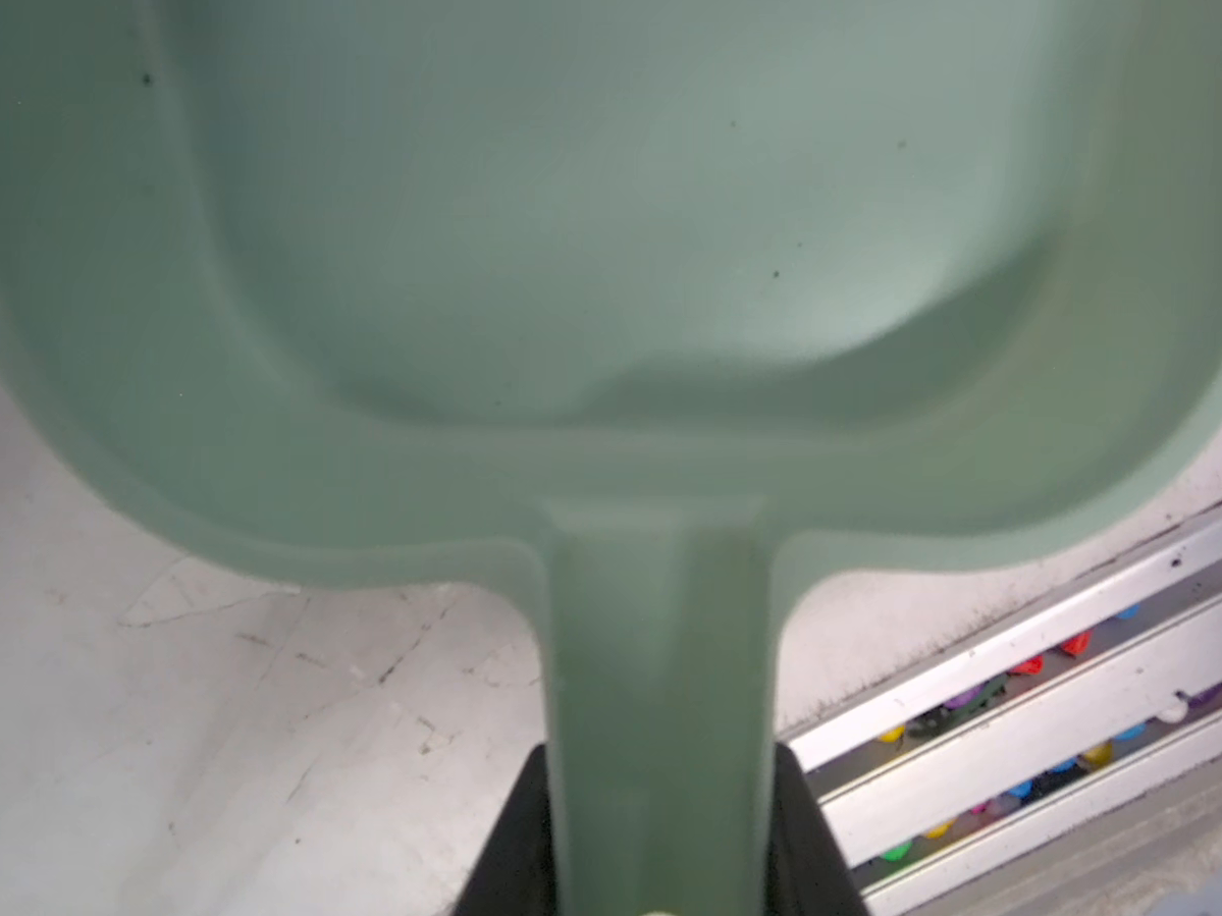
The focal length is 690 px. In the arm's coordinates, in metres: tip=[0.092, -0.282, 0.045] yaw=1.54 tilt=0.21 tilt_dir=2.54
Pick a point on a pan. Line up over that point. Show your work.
Pan: at (634, 112)
Spot straight below the gripper: (659, 794)
Error right in the picture ~ 0.000 m
Error up in the picture ~ 0.083 m
Picture right, in the arm's axes = (cos(yaw), sin(yaw)) = (cos(1.54), sin(1.54)) = (0.031, 1.000)
Picture up, in the arm's axes = (-sin(yaw), cos(yaw)) = (-1.000, 0.031)
Move = error right * picture right + error up * picture up = 0.000 * (0.031, 1.000) + 0.083 * (-1.000, 0.031) = (-0.083, 0.003) m
Target = tip + move = (0.092, -0.282) + (-0.083, 0.003) = (0.009, -0.279) m
Length of the move = sqrt((-0.083)**2 + 0.003**2) = 0.083 m
Already lined up (within 0.02 m)? 0.083 >= 0.02, so no
